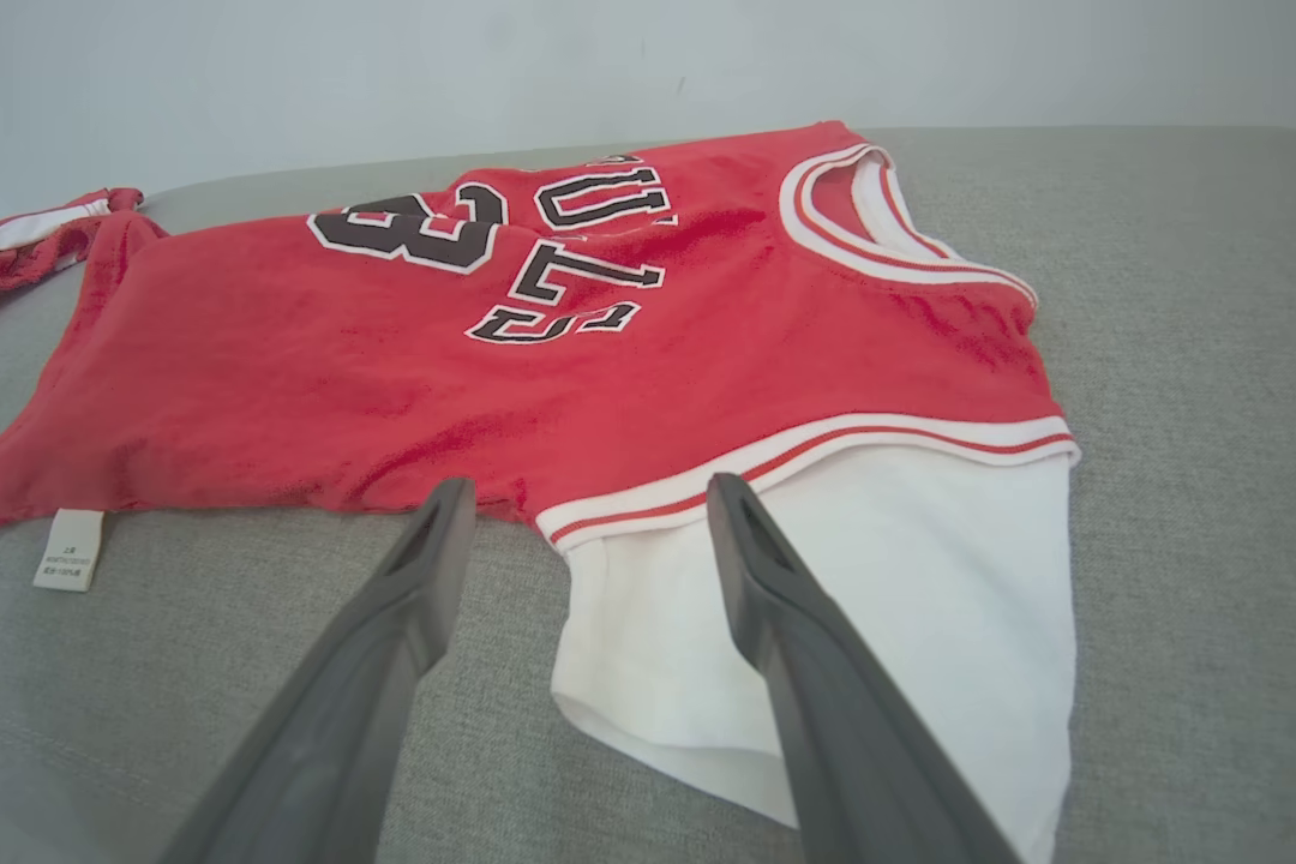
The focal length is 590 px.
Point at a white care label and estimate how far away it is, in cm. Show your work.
Pixel: (71, 549)
Endpoints: (60, 590), (81, 510)
Span in the image = sqrt((81 - 60)^2 + (590 - 510)^2) = 83 px
Real span ≈ 3.3 cm
Distance from the camera = focal length * real span / span in the image = 590 * 3.3 / 83 = 23.5 cm
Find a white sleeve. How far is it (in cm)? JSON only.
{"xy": [862, 600], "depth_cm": 15.9}
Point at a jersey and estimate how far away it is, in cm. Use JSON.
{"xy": [442, 361], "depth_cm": 24.0}
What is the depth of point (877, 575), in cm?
16.3
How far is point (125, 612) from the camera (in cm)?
21.2
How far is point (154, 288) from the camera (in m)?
0.254
